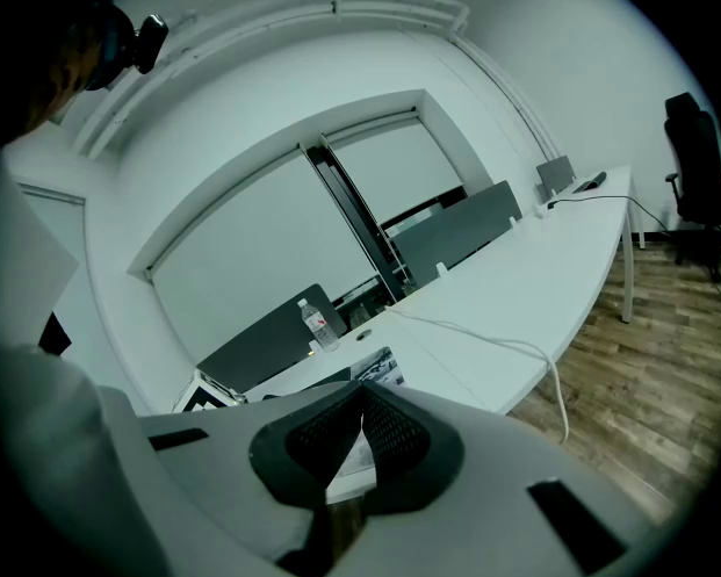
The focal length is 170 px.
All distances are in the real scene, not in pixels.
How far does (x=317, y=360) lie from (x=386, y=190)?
0.96 meters

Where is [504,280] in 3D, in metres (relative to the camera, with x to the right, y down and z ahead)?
(0.399, -0.025, 0.403)

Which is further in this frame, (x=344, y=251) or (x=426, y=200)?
(x=426, y=200)

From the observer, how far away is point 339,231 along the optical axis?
2.893 ft

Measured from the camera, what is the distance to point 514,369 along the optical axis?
0.19 meters

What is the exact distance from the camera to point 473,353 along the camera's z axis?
0.27 m

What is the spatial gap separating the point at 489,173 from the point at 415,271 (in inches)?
32.52

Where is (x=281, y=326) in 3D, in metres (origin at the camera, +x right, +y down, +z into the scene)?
(-0.330, 0.159, 0.689)

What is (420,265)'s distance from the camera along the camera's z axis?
28.54 inches

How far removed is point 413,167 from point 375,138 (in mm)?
308

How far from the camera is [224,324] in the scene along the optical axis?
0.83 m

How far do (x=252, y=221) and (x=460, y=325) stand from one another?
3.340ft

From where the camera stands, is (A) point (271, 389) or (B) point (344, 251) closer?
(A) point (271, 389)

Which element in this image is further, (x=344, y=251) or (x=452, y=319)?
(x=344, y=251)

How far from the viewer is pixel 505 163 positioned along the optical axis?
0.82 m

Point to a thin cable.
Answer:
[477,336]

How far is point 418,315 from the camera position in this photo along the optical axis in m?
0.53

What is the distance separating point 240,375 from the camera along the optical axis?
691 mm
